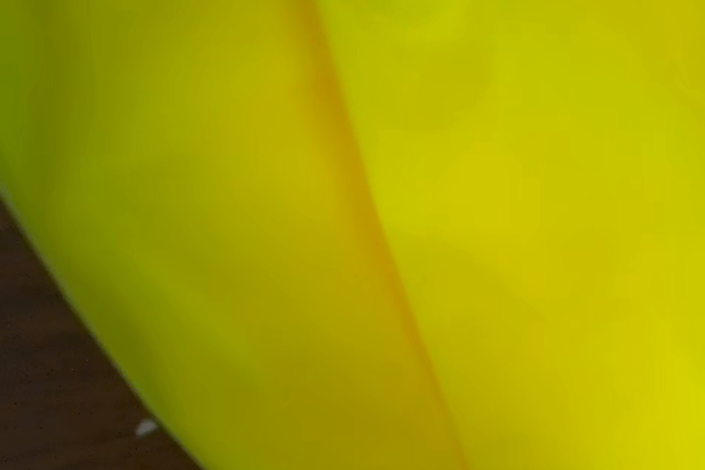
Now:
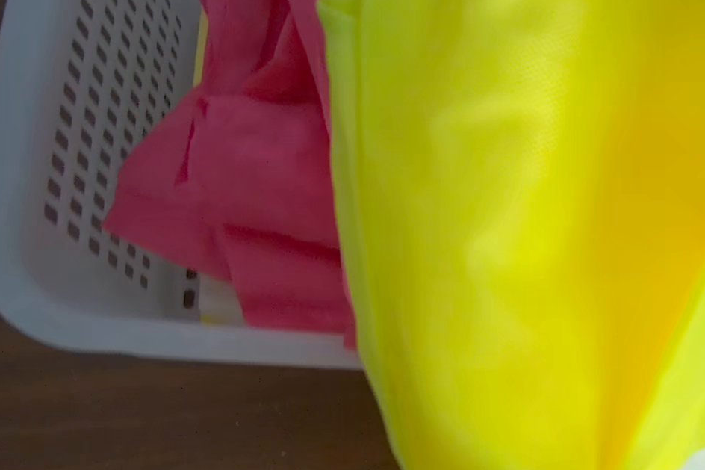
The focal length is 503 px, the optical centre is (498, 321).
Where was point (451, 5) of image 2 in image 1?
moved
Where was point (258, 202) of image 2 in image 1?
out of view
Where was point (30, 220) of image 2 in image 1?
out of view
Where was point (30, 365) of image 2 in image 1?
out of view
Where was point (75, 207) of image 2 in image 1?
out of view
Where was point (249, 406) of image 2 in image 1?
out of view
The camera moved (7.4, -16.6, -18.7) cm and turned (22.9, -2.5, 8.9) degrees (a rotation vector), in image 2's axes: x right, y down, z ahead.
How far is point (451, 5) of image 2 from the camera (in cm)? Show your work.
In image 1: it moved, so can't triangulate
Estimated depth: about 8.2 cm
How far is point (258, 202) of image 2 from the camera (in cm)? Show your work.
In image 1: out of view, so can't triangulate
Estimated depth: about 21.5 cm
